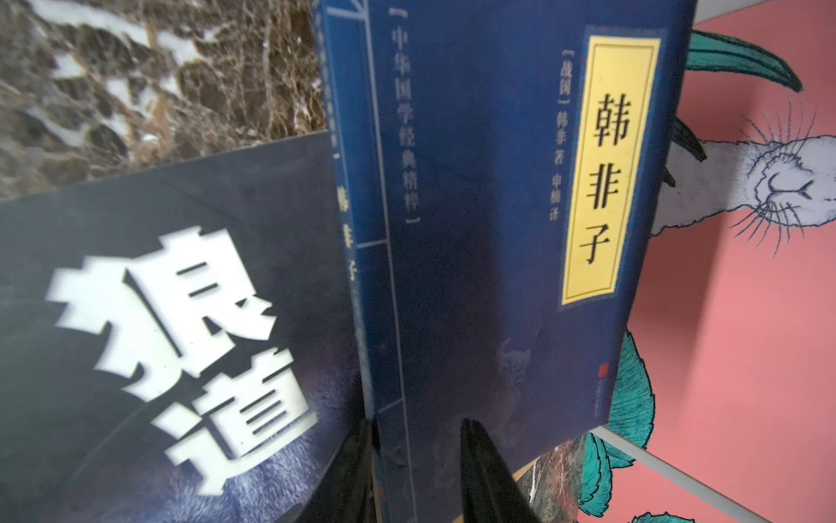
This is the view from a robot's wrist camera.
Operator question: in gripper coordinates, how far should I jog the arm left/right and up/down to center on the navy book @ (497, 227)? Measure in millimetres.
The gripper should go 30 millimetres right and 55 millimetres up.
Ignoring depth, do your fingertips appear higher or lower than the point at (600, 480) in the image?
The fingertips are higher in the image.
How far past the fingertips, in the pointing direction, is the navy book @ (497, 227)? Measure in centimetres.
Approx. 3.3 centimetres.
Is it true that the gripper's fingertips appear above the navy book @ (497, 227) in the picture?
No.
